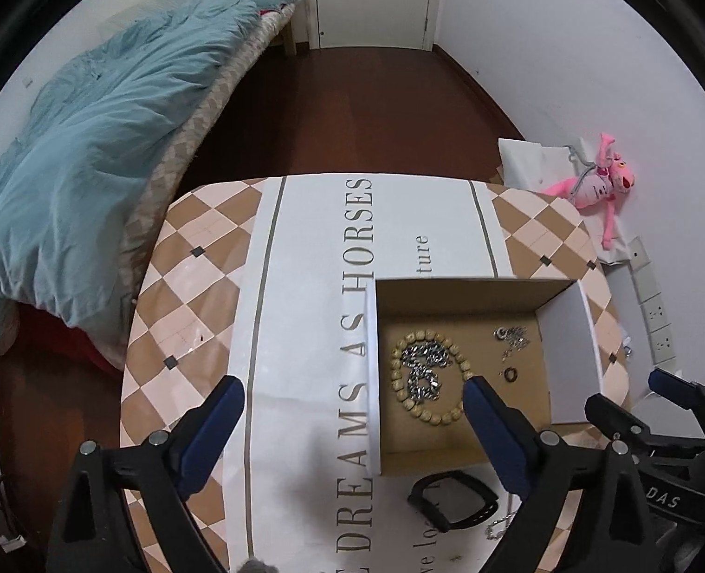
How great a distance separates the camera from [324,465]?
0.624 ft

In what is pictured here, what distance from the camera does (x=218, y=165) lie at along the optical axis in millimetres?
979

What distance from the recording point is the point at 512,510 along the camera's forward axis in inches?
6.45

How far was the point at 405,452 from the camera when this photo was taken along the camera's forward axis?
0.630 feet

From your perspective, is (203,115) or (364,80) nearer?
(203,115)

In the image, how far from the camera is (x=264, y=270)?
10.38 inches

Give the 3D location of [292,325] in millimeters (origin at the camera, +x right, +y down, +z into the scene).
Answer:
(-52, 34, 240)

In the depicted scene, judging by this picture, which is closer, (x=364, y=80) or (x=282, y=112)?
(x=282, y=112)

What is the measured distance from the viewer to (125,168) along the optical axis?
0.26m

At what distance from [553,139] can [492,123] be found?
47.4 cm

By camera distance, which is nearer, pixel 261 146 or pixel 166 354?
pixel 166 354

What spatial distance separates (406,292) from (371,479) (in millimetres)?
148

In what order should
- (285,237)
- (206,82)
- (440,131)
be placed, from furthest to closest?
(440,131) → (206,82) → (285,237)

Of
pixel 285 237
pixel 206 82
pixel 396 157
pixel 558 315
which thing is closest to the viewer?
pixel 558 315

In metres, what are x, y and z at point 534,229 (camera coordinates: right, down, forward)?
(0.220, -0.072, 0.290)

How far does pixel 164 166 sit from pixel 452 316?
1.542ft

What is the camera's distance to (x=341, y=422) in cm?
20.6

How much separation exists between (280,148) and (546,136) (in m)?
1.06

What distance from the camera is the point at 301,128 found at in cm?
107.0

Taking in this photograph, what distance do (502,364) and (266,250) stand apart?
249 mm

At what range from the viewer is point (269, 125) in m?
1.09

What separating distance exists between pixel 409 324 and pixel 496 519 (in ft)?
0.66

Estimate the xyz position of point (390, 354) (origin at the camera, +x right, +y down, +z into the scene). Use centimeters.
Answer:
(3.1, 5.6, 22.7)
